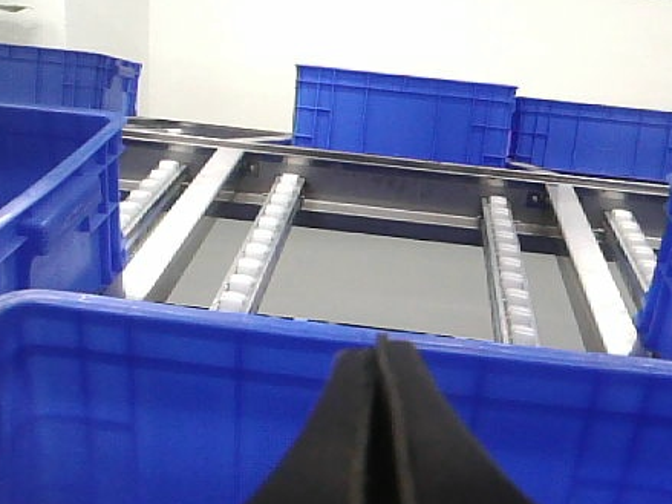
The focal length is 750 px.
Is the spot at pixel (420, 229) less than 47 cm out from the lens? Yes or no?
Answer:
No.
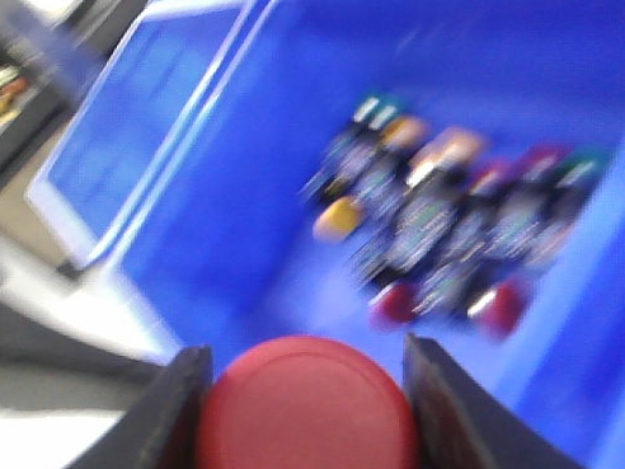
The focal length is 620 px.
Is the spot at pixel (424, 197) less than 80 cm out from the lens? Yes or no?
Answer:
Yes.
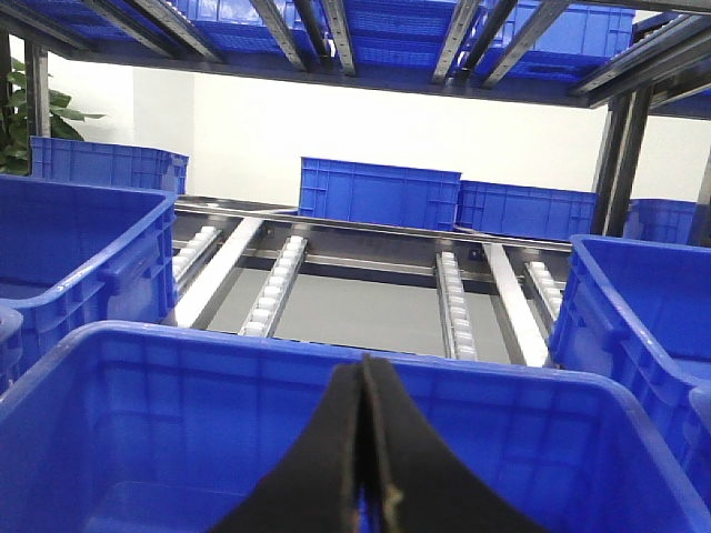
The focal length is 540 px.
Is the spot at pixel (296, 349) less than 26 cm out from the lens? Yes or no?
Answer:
No.
